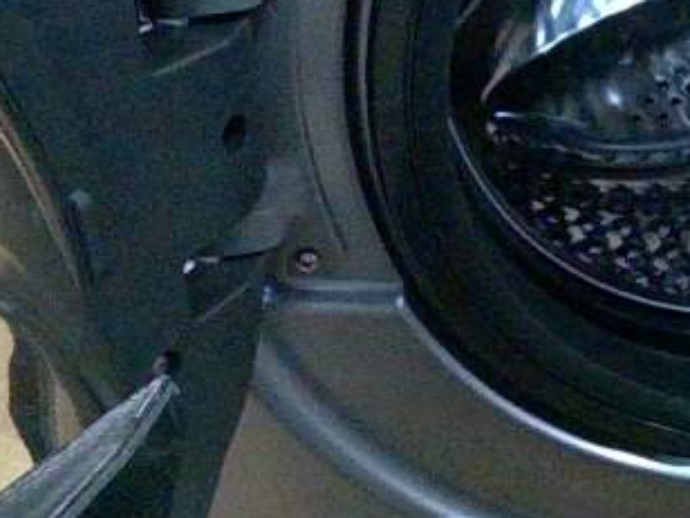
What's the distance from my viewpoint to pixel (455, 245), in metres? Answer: 0.348 metres.
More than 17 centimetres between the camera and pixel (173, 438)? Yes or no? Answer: No.
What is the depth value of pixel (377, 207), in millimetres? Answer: 337 millimetres.
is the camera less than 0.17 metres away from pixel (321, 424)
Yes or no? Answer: No.
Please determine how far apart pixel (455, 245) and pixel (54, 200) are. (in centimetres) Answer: 17.0 centimetres.
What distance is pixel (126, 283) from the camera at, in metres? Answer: 0.256 metres.
